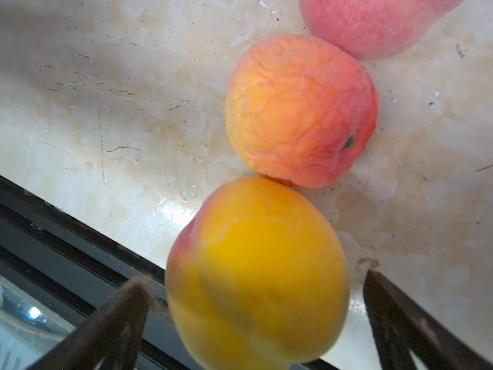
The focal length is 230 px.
The side-to-side move that centers the gripper on the wrinkled orange peach at [301, 111] is 0.017 meters right.
The TCP must translate sideways to align with the yellow peach at [254, 243], by 0.001 meters left.
In the gripper's forward direction, the gap from the tips to the wrinkled orange peach at [301, 111] measures 0.026 meters.
